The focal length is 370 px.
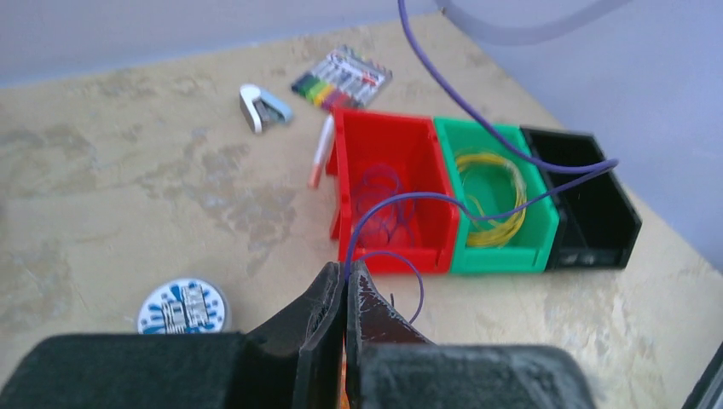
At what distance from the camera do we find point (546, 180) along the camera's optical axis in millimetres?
426

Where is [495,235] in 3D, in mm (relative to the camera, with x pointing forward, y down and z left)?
(412, 31, -145)

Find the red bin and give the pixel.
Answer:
[354,170]

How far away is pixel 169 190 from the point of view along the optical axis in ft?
1.294

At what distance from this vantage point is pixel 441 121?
1.437 ft

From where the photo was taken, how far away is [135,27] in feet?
1.479

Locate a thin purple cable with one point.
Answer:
(410, 196)

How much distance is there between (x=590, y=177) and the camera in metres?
0.480

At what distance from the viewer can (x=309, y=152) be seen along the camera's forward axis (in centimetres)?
46.8

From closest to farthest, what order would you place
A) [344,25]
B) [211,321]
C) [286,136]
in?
[211,321]
[286,136]
[344,25]

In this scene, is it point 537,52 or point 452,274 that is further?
point 537,52

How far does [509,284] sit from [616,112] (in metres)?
0.379

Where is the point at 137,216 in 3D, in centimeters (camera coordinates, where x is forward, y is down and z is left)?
(37.1, 0.8, 23.4)

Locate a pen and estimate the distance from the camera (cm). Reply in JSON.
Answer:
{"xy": [321, 149], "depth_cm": 46.6}

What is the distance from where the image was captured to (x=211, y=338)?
0.108ft

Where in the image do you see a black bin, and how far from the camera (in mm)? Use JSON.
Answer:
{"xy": [587, 196], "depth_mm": 493}

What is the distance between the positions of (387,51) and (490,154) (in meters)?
0.284

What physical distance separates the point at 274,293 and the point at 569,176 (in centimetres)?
41.4

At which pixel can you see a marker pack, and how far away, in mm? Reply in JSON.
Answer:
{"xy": [342, 76], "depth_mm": 546}

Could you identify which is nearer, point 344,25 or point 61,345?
point 61,345

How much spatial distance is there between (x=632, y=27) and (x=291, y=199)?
0.557 meters

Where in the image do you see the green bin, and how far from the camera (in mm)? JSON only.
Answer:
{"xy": [499, 256], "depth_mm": 397}

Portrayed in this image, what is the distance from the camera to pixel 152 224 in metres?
0.370
